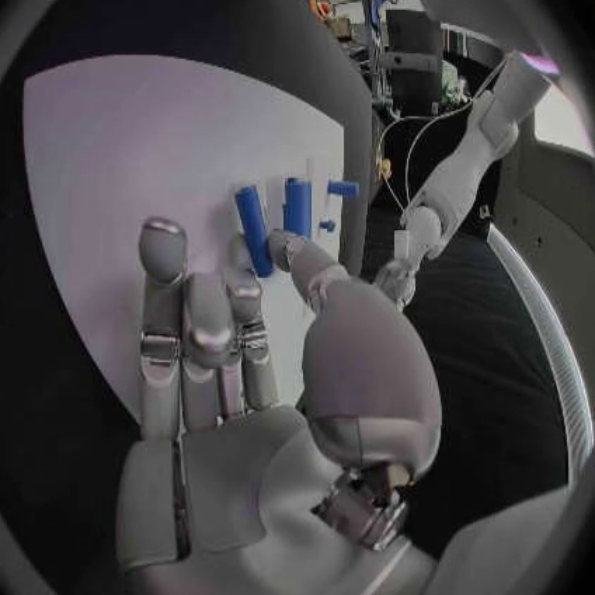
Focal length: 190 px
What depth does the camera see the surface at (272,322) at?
0.199m.

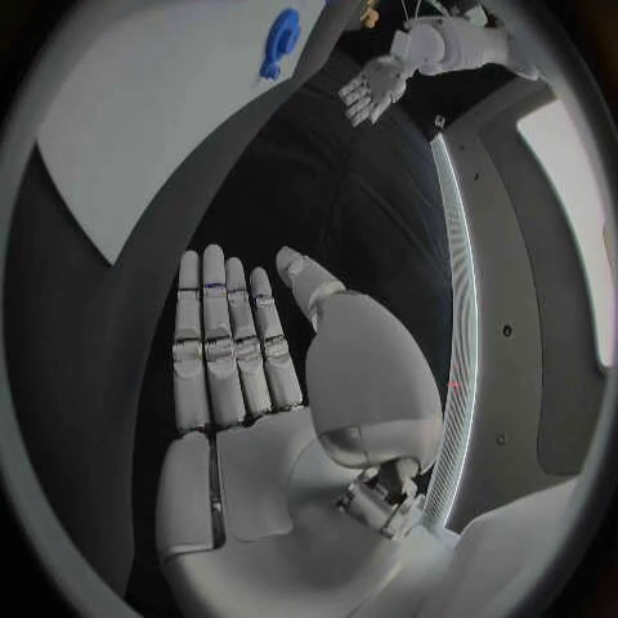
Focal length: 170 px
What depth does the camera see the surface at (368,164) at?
1.064m.

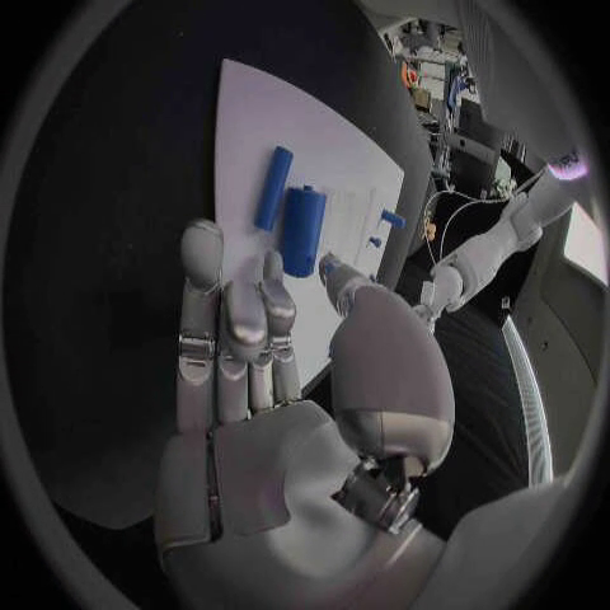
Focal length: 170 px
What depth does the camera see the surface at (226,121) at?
0.078m.

